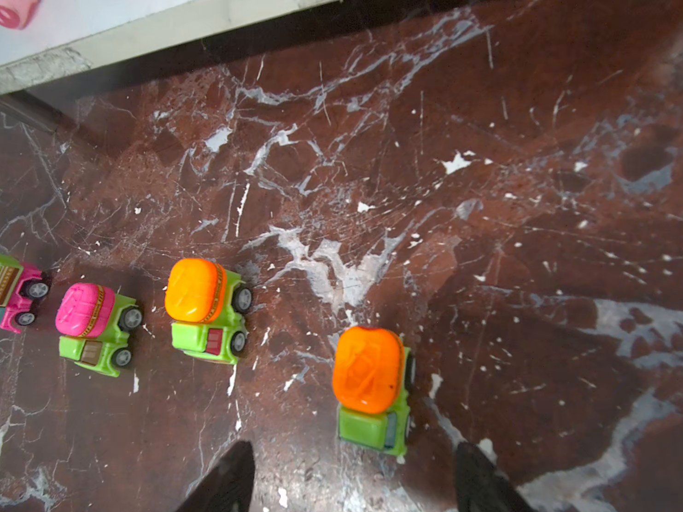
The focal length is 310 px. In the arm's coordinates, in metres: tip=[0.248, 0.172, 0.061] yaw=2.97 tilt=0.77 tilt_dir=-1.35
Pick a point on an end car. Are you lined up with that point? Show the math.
End car: pixel (371, 382)
Where the gripper would land if lowered straight down: (368, 438)
Gap right in the picture: about 0.004 m
Gap up in the picture: about 0.019 m
Picture right, in the arm's axes = (cos(yaw), sin(yaw)) = (cos(2.97), sin(2.97)) = (-0.985, 0.171)
Picture up, in the arm's axes = (-sin(yaw), cos(yaw)) = (-0.171, -0.985)
Move = gap right * picture right + gap up * picture up = 0.004 * (-0.985, 0.171) + 0.019 * (-0.171, -0.985) = (-0.007, -0.018) m
New position = tip + move = (0.248, 0.172) + (-0.007, -0.018) = (0.241, 0.154) m
Distance to move = sqrt((-0.007)^2 + (-0.018)^2) = 0.019 m
Lined up (within 0.02 m)? 0.019 < 0.02, so yes
